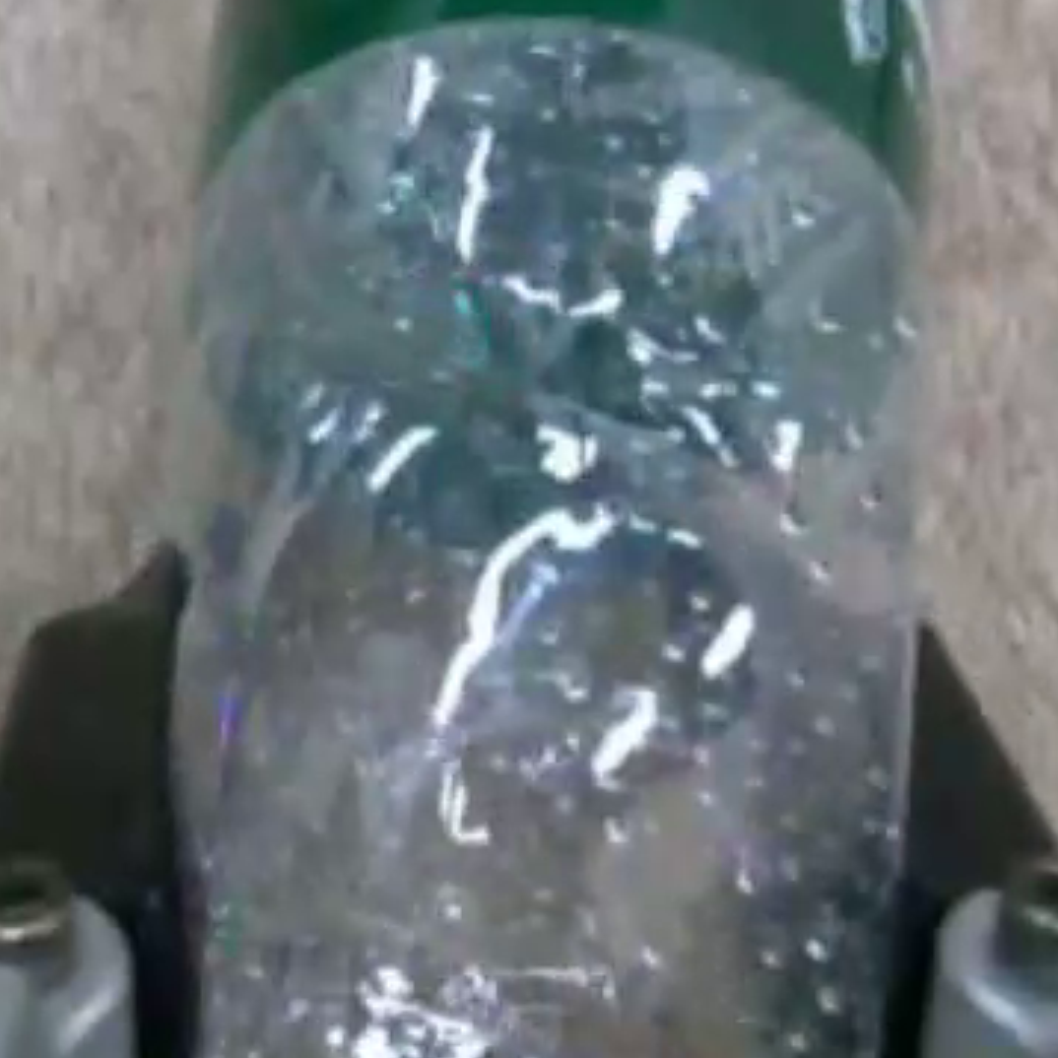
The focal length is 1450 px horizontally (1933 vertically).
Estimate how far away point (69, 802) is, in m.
0.10
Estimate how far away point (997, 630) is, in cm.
13.9
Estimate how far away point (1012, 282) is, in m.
0.15
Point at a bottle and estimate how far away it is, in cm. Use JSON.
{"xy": [542, 698], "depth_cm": 9.0}
